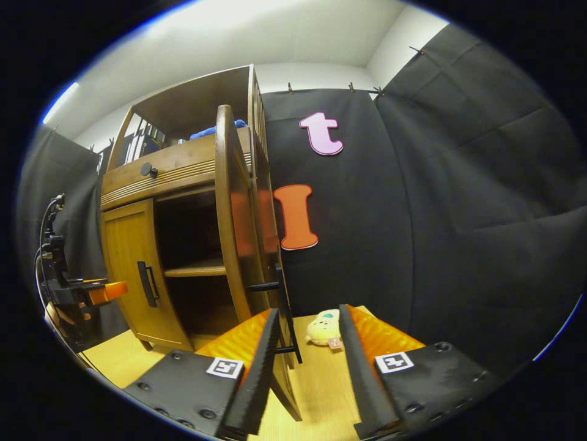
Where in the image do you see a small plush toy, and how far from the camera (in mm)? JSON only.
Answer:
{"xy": [324, 327], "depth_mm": 577}

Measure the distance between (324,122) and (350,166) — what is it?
329 millimetres

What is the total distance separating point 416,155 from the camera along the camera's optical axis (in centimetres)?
79.7

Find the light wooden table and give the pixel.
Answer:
(331, 386)

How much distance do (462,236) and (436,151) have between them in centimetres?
44.1

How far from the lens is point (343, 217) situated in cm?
91.4

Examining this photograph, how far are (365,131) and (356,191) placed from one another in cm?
42.8

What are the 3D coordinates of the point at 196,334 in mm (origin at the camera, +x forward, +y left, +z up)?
(492, 333, -428)

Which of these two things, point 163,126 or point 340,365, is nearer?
point 340,365

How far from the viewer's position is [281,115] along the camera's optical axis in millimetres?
980

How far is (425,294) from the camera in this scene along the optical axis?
73.9 cm

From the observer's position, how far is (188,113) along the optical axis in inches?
28.93

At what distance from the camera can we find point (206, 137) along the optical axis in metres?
0.46

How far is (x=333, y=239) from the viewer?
2.982 feet

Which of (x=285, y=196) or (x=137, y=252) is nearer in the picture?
(x=137, y=252)

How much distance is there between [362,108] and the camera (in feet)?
3.21

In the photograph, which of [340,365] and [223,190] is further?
[340,365]

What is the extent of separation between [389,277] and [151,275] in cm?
100.2

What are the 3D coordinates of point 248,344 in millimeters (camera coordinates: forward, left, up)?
(84, 25, -75)
